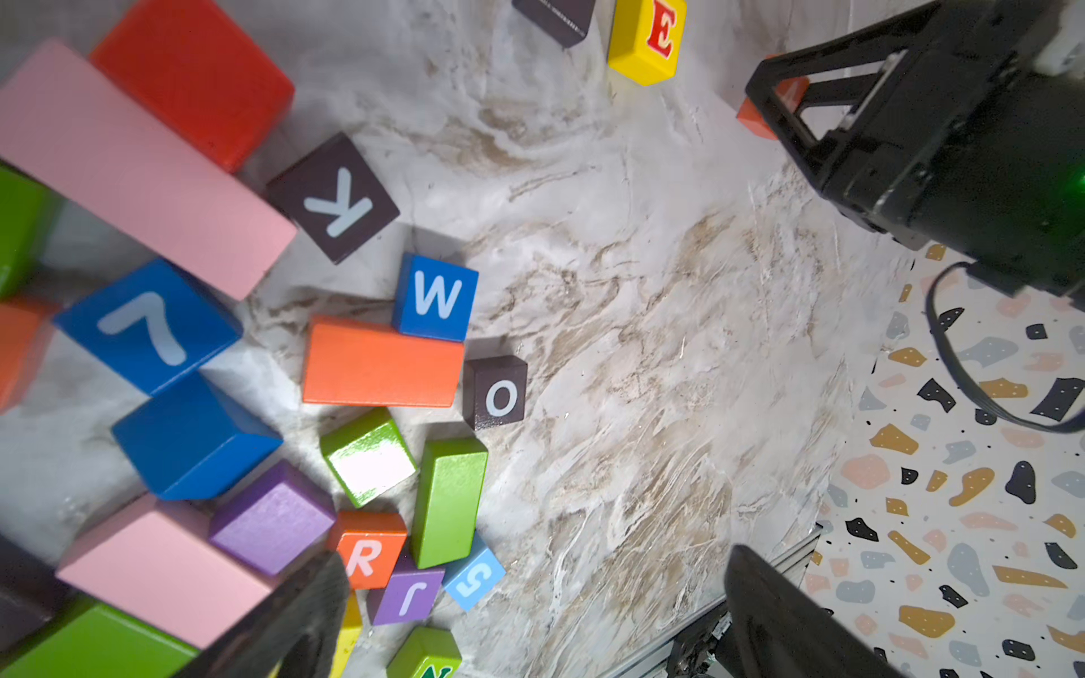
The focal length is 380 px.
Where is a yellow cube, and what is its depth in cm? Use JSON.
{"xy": [650, 22], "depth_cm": 17.0}
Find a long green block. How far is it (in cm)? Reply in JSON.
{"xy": [454, 460], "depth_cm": 18.4}
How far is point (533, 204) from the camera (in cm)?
18.5
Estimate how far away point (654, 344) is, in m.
0.27
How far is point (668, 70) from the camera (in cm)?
18.2
